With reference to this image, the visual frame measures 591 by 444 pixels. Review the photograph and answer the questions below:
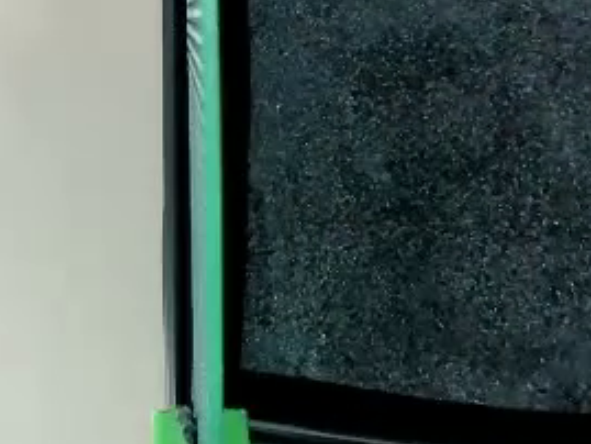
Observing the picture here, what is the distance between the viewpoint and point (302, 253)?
8.10 inches

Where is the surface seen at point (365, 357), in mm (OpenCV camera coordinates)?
(19, 35, 202)

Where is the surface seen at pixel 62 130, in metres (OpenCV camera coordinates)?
(-0.075, -0.030, 0.246)

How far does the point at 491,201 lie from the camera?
189mm

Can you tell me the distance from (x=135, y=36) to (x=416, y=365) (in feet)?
0.42

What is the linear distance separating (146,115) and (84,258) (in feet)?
0.17

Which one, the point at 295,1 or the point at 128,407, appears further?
the point at 128,407

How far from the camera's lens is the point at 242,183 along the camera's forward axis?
0.21 meters

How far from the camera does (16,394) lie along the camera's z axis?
0.860 feet

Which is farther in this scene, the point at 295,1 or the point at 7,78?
the point at 7,78

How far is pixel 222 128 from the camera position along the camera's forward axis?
8.28 inches

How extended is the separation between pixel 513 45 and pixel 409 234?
0.05 m

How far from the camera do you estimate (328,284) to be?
20.4 cm

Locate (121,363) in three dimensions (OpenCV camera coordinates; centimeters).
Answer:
(-5.5, 4.5, 24.4)

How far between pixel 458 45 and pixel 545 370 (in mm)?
82

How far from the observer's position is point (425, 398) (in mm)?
196

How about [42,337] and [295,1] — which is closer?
[295,1]

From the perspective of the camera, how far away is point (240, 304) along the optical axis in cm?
21.2

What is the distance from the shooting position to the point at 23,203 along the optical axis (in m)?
0.25

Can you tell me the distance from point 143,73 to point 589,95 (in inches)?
5.08

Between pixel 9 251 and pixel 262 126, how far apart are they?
0.357ft
